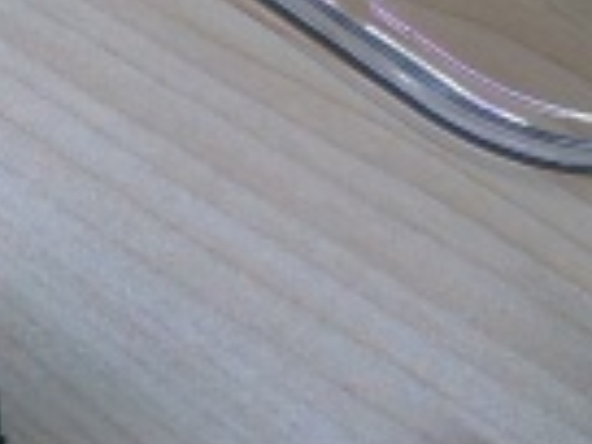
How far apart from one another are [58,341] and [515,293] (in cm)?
6.3

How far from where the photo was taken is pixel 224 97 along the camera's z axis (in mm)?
141

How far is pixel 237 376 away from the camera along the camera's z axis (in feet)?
0.387

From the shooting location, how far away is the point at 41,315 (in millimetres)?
116

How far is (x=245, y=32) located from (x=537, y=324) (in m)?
0.062

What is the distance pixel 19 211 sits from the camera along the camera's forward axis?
12.2 cm

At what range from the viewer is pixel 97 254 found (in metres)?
0.122

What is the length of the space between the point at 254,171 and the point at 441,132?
32 millimetres

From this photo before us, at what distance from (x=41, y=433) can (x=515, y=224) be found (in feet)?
0.243

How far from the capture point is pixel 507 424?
0.124 m

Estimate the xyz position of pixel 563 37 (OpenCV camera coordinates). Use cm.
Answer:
(4.6, -3.2, 16.5)

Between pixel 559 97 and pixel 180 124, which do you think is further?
pixel 559 97

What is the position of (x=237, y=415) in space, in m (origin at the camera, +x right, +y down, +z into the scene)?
(-0.007, 0.024, 0.115)

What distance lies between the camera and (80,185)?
0.416 ft

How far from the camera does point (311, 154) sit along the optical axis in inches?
5.47

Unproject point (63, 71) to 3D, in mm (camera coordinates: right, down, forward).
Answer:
(-34, -22, 136)

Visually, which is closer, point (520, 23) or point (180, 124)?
point (180, 124)

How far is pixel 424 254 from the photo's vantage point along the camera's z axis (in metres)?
0.135

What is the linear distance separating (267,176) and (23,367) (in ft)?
0.144

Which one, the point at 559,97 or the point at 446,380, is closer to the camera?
the point at 446,380
